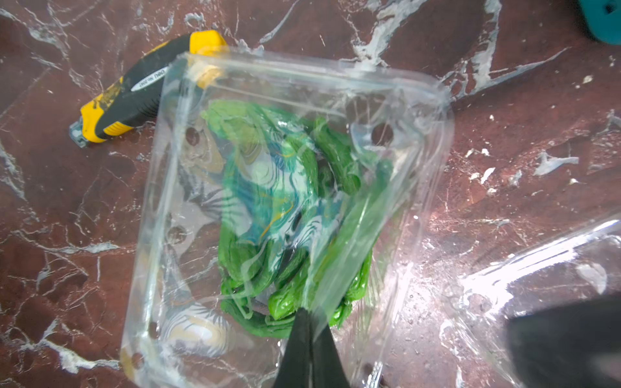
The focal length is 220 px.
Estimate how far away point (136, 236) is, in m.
0.190
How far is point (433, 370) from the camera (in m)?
0.161
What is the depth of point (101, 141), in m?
0.179
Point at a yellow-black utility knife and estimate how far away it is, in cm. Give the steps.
Position in the image: (126, 105)
Edges: (130, 68), (159, 103)
Span in pixels = √((159 − 130)² + (103 − 68)²) = 45 px
Real span ≈ 3.1 cm
Depth = focal length × real span ÷ span in pixels = 220 × 3.1 ÷ 45 = 15.2 cm
